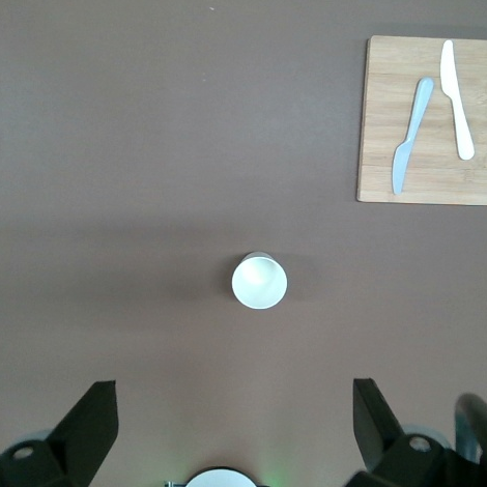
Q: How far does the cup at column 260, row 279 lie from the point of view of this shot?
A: approx. 57.3 centimetres
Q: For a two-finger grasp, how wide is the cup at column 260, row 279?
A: approx. 7.6 centimetres
